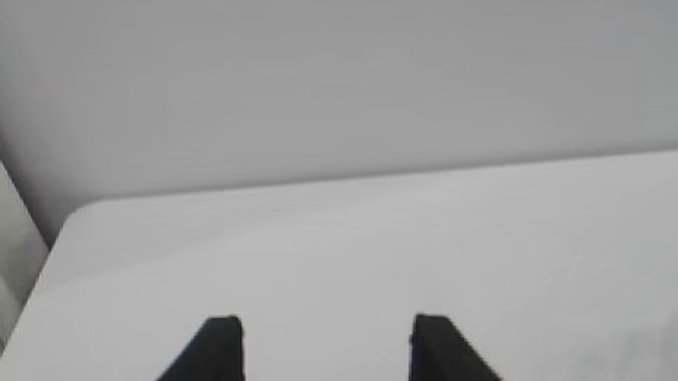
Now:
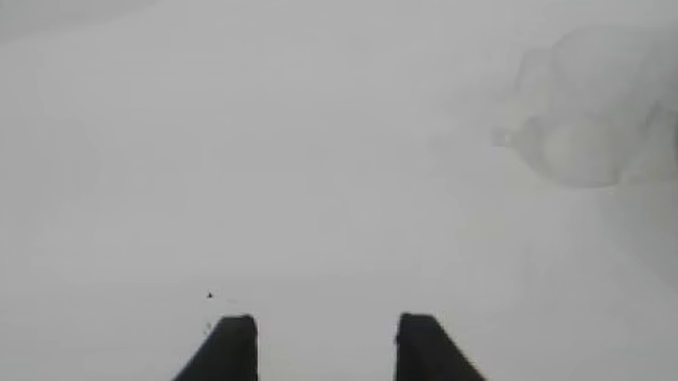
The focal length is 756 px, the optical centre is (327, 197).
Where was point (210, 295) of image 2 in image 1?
out of view
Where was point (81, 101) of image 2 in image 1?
[141, 355]
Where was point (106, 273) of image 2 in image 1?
out of view
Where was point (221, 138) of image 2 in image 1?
out of view
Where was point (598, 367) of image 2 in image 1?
out of view
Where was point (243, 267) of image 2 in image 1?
out of view
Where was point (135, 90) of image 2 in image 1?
hidden
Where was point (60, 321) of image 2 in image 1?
out of view
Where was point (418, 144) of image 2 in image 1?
out of view
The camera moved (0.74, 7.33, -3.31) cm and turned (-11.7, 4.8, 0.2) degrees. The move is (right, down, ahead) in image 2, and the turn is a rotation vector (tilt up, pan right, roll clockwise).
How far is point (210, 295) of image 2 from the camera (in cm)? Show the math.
Match in image 1: out of view, so can't triangulate
Depth by eye: about 44.5 cm
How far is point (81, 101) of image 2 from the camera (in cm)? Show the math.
Match in image 1: (141, 355)
Lens distortion: small
Without the rotation = (141, 355) rotated by (11.7, -4.8, -0.2) degrees = (77, 201)
Parallax in y = 201 - 101 = 100 px
Pixels from centre = 201 - 197 = 4 px
Depth = (focal length * move down - pixels from centre * move ahead) / parallax = (756 * 7.33 - 4 * (-3.31)) / 100 = (5541.48 - (-13.24)) / 100 = 5554.72 / 100 = 55.5 cm
